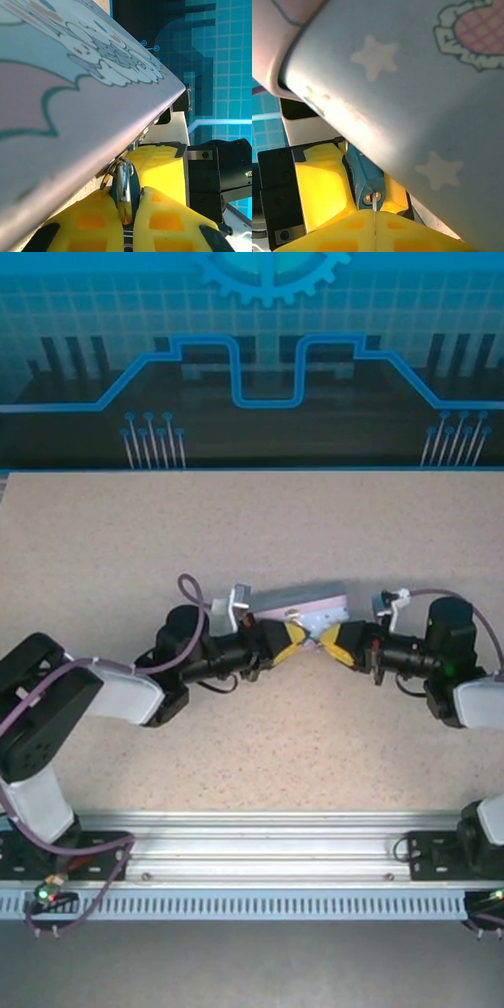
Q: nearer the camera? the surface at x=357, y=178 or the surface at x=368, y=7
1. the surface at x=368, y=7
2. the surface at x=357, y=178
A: 1.
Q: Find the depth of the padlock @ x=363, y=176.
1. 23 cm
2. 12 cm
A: 2.
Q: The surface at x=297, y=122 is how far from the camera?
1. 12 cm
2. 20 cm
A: 2.
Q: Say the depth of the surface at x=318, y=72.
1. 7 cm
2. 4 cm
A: 1.
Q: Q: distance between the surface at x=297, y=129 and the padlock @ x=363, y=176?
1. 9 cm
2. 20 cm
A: 1.
